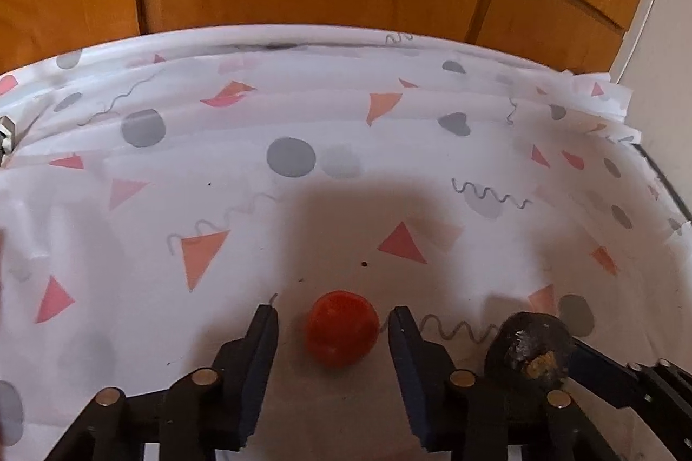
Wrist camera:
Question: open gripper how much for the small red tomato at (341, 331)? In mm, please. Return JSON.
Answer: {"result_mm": 27}

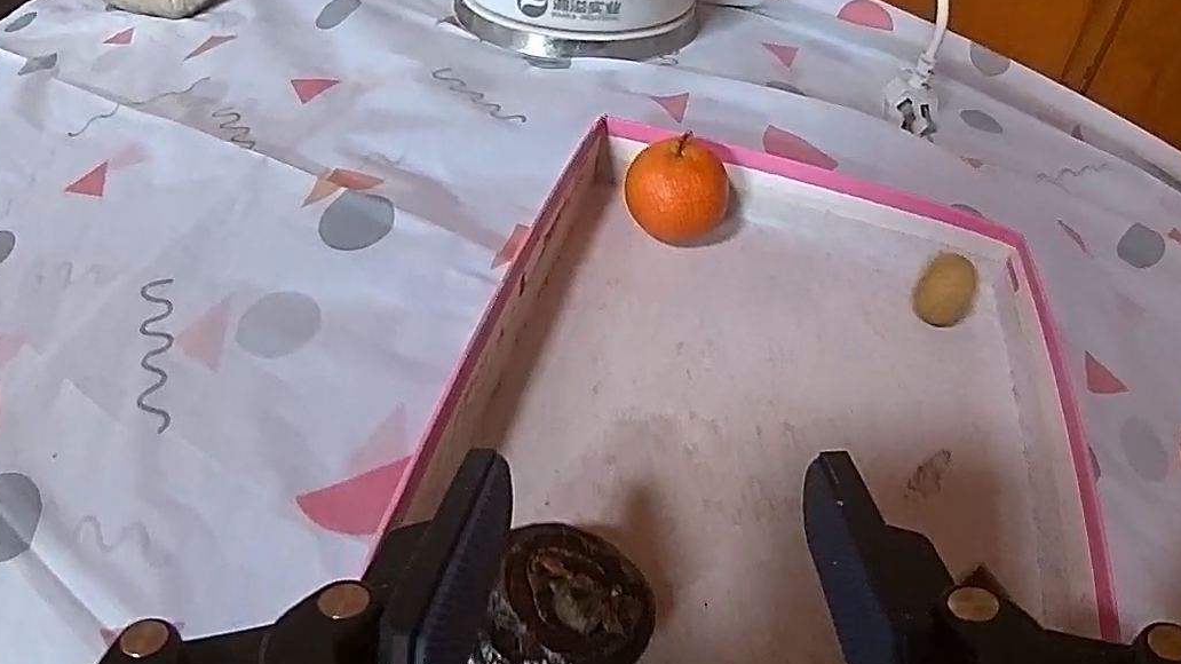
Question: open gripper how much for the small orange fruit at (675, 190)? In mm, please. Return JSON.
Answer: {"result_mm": 38}

